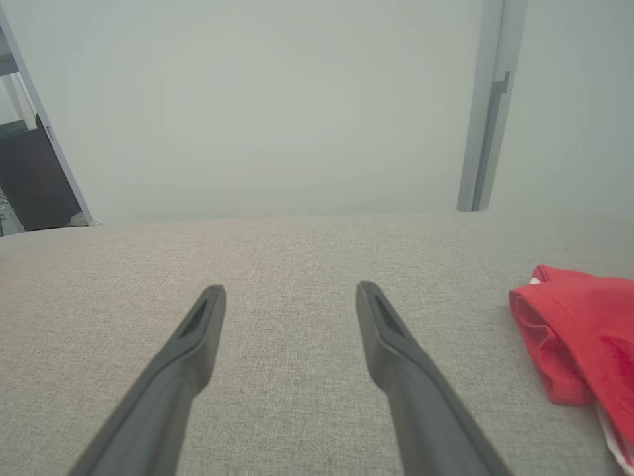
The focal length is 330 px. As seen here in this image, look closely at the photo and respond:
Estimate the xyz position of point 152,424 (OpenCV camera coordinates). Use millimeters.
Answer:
(-31, 35, 56)

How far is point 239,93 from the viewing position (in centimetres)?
68.9

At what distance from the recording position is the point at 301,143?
722 millimetres

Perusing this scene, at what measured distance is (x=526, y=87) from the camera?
0.633m

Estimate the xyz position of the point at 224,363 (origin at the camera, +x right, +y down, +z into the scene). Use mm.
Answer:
(-66, 89, 221)

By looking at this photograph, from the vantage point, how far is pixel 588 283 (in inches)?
8.85

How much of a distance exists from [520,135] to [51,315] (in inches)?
31.26

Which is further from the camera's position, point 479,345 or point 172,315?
point 172,315

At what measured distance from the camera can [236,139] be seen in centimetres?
73.4

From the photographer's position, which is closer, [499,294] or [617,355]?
[617,355]

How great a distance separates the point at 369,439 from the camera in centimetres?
17.4

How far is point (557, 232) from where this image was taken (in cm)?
37.4

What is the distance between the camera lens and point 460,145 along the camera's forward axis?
0.691 meters

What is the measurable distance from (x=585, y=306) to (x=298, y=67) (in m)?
0.618

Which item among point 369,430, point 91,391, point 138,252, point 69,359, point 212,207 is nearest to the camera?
point 369,430

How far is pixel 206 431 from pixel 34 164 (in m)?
1.837

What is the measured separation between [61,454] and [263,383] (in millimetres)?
130

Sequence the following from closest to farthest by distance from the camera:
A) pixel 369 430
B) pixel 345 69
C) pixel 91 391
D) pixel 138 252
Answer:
1. pixel 369 430
2. pixel 91 391
3. pixel 138 252
4. pixel 345 69

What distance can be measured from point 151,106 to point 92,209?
370mm

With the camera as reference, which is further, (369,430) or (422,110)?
(422,110)

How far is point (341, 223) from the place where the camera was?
43.4cm

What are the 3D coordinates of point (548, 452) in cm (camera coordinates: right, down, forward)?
(11.9, 11.0, 16.6)

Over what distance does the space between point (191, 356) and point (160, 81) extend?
0.784 m
